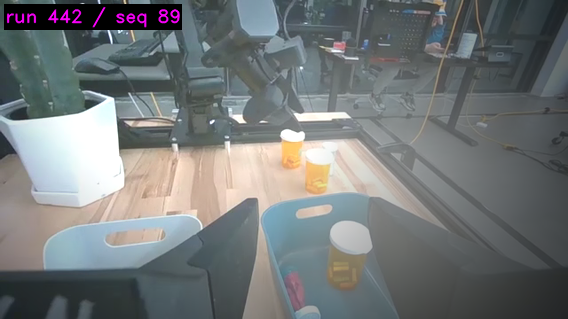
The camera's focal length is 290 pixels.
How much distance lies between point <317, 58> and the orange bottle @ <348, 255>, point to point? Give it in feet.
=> Roughly 11 ft.
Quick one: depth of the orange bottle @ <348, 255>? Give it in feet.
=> The camera is 1 ft from the orange bottle @ <348, 255>.
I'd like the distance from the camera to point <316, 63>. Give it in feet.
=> 12 ft.
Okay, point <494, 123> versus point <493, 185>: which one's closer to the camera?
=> That would be point <493, 185>.
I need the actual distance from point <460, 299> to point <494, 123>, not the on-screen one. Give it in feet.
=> About 14 ft apart.
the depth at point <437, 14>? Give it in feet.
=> About 7 ft.
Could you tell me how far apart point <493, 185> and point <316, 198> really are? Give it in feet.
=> Roughly 8 ft.
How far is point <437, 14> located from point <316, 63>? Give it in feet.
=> They're about 5 ft apart.
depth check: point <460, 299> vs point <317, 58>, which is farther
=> Probably point <317, 58>.
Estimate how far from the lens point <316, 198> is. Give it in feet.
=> The depth is 1 ft.
